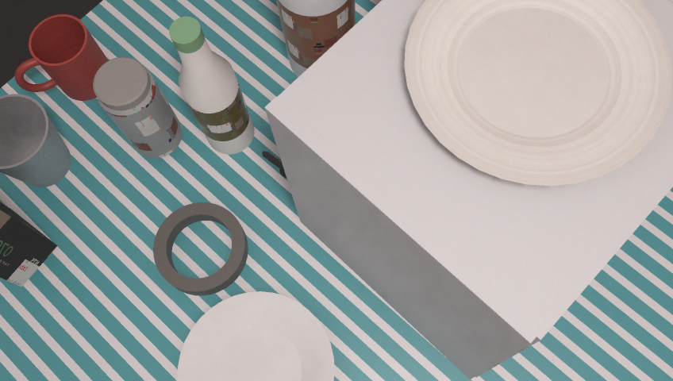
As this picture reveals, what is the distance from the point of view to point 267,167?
2.797 ft

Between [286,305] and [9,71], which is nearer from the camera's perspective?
[286,305]

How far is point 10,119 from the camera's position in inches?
32.39

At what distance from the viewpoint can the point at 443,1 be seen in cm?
55.2

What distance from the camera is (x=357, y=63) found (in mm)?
553

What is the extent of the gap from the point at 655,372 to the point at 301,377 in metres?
0.39

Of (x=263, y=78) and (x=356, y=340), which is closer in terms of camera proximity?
(x=356, y=340)

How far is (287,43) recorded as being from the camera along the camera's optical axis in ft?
2.72

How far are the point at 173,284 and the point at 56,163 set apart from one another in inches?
8.10

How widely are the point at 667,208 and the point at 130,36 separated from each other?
708 mm

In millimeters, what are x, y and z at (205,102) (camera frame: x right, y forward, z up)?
(-138, 730, 92)

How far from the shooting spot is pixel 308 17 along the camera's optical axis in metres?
0.74

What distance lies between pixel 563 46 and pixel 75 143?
607 millimetres

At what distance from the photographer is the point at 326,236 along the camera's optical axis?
769 millimetres

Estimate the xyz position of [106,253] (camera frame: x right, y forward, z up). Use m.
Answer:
(-0.273, 0.824, -0.075)

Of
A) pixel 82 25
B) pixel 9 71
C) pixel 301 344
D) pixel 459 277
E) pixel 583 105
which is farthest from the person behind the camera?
pixel 9 71

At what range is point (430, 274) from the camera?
540mm
